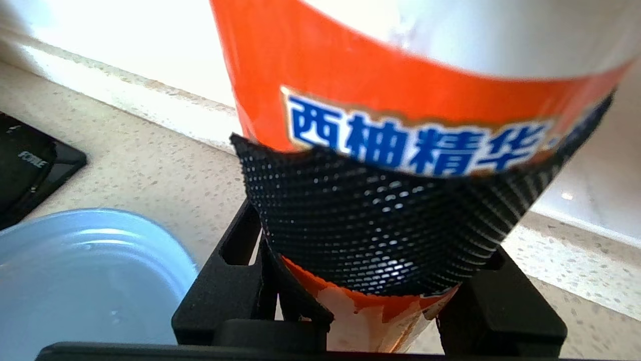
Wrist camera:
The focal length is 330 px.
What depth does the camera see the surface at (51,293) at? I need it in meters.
Around 0.200 m
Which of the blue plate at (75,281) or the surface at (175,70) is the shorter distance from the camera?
The blue plate at (75,281)
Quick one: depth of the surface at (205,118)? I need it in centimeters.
Around 24.7 cm
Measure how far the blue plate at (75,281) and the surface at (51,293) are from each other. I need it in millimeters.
Around 14 mm
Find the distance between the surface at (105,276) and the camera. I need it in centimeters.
Around 20.3 cm
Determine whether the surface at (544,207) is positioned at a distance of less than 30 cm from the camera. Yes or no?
Yes
